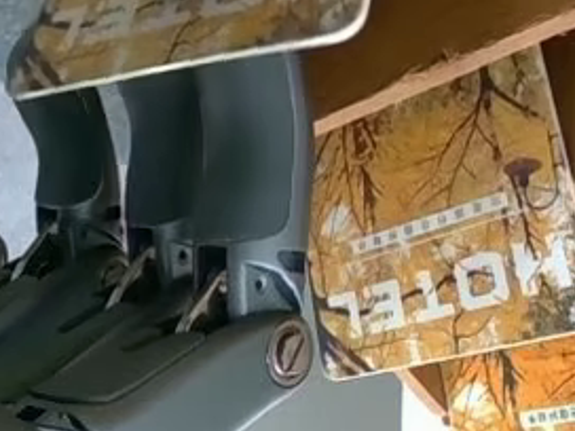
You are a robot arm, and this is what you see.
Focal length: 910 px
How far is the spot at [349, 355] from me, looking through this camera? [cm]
19.6 centimeters
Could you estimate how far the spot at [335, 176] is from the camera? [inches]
8.1 inches
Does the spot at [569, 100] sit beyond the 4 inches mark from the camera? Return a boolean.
true
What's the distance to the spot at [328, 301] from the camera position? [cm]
20.0 centimeters
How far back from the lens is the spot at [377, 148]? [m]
0.199 meters
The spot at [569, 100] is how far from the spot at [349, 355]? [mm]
69 millimeters
